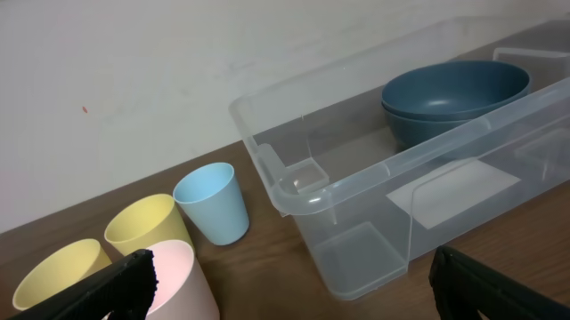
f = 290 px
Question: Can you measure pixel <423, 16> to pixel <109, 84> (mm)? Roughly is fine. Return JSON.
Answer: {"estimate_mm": 637}

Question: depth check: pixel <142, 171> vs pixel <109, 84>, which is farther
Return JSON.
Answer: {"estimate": "pixel <142, 171>"}

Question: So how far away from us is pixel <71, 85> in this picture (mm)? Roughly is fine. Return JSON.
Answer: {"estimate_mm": 501}

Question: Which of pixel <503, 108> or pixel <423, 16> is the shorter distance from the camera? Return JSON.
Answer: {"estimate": "pixel <503, 108>"}

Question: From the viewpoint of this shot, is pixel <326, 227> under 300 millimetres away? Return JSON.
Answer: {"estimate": true}

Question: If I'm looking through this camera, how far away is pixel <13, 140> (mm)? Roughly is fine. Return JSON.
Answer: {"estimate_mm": 515}

